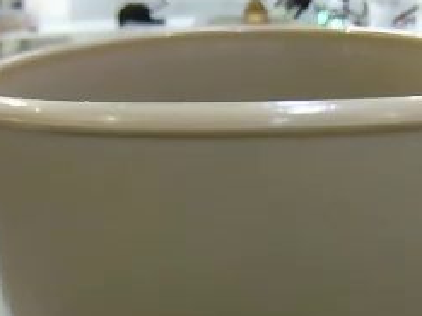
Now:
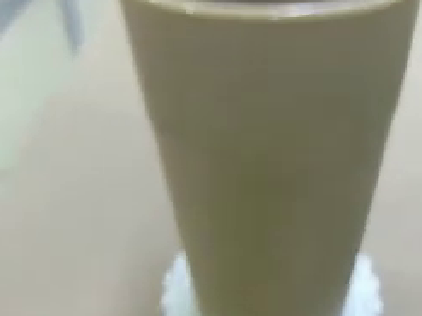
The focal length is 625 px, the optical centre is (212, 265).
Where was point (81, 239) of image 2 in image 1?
out of view
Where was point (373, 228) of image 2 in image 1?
out of view
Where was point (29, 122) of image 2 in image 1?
out of view
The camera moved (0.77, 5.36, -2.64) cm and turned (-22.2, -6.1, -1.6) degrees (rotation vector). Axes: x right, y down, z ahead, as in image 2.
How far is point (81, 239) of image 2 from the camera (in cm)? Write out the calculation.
In image 1: out of view, so can't triangulate
Depth: about 31.0 cm
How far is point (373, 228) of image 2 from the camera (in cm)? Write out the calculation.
In image 1: out of view, so can't triangulate
Depth: about 30.2 cm
